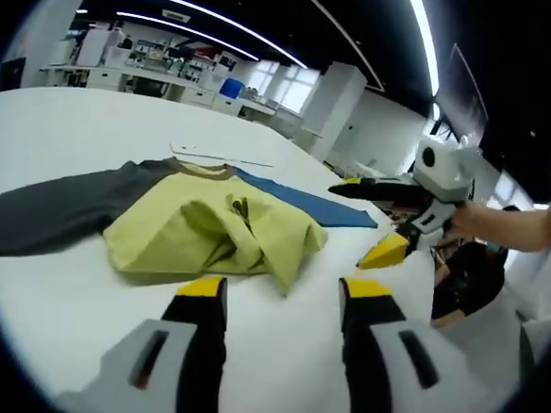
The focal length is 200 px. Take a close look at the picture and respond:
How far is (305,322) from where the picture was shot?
0.629 ft

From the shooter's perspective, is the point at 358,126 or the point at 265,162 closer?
the point at 265,162

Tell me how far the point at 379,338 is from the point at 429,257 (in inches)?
30.25

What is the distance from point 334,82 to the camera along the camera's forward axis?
3.926 metres

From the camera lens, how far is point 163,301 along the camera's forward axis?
5.63 inches

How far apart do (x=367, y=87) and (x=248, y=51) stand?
13.772 ft

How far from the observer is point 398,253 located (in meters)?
0.139

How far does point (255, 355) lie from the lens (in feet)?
0.457

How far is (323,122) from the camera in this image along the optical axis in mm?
4194

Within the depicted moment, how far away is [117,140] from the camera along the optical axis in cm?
30.3

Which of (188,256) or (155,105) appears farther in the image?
(155,105)

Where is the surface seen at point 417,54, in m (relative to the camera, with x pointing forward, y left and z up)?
(1.859, -2.306, 2.436)

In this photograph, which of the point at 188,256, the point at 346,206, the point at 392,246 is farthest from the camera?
the point at 346,206

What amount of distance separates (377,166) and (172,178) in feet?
17.229

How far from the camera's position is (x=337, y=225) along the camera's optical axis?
43.9 cm

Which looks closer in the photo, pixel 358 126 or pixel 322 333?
pixel 322 333

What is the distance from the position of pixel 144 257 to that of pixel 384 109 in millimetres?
5840

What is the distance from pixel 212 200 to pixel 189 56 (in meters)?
6.343

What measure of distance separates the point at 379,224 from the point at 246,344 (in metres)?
0.588

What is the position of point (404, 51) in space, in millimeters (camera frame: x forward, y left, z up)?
(2023, -2162, 2573)

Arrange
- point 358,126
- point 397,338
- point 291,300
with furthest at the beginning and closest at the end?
point 358,126 > point 291,300 > point 397,338

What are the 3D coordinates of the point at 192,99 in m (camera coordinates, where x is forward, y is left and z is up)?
(1.925, 0.982, 1.226)

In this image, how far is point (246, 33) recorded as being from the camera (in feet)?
13.468
